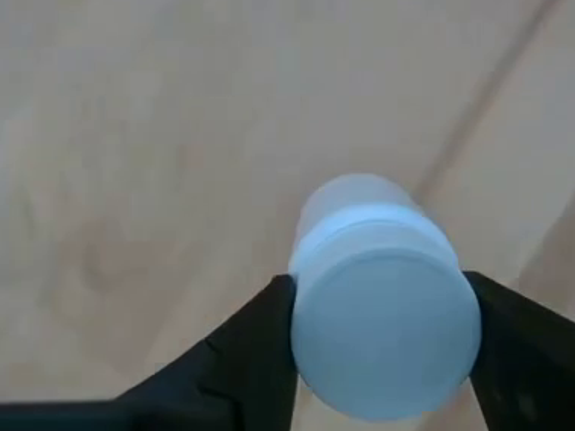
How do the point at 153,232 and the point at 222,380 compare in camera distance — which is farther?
the point at 153,232

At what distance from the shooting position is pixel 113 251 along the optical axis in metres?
0.185

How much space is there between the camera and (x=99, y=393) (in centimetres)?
18.4

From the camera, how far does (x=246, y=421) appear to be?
6.4 cm

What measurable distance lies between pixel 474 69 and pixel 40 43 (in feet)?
0.534

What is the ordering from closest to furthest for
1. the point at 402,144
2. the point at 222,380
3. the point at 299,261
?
the point at 222,380, the point at 299,261, the point at 402,144

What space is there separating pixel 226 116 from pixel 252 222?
0.132ft

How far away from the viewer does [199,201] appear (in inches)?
7.20

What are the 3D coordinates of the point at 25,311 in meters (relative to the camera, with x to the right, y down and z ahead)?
(-0.095, 0.035, 0.188)

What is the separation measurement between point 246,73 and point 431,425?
0.144 m

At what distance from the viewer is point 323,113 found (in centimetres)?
17.9

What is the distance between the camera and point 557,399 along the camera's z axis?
0.064 m

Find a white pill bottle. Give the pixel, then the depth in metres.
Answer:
[380, 304], 0.092 metres

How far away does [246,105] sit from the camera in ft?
0.598

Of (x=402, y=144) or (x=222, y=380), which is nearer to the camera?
(x=222, y=380)

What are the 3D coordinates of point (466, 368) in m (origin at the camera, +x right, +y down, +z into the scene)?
(0.034, 0.029, 0.092)

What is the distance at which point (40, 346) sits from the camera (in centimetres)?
18.7

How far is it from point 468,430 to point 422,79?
0.127m
